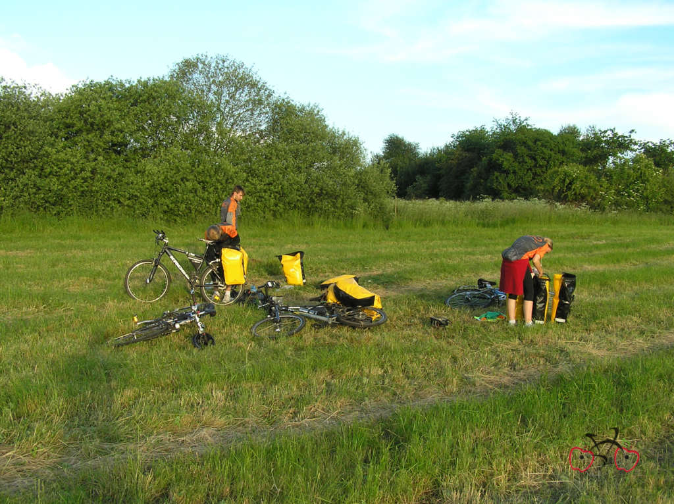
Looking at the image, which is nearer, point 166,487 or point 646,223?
point 166,487

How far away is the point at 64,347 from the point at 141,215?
15035 mm

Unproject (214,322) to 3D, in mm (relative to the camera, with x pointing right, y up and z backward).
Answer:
(-1664, -950, -6883)

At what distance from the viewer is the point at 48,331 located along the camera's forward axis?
627 cm

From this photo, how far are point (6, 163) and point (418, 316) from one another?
57.2 feet

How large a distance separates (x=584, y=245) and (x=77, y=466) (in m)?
17.2

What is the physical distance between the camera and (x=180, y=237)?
17.3m

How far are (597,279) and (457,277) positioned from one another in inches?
107

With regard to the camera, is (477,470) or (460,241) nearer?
(477,470)

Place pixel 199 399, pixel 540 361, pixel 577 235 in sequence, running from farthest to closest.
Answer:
pixel 577 235, pixel 540 361, pixel 199 399

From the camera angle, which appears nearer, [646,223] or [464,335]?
[464,335]

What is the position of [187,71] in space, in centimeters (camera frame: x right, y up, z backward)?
(-744, 898, -2525)

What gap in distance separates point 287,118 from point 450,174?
33.7m

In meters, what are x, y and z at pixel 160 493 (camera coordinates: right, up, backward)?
(-1.04, -1.42, -2.99)

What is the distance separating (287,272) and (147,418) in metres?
5.75

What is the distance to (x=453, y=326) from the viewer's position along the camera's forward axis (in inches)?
272

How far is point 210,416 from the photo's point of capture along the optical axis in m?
4.01

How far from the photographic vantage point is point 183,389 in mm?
4477

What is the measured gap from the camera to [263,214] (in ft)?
69.7

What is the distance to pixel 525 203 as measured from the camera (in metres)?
26.4

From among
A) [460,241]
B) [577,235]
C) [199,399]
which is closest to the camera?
[199,399]

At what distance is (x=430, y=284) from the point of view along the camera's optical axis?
10.3 meters

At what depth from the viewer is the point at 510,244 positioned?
56.4ft
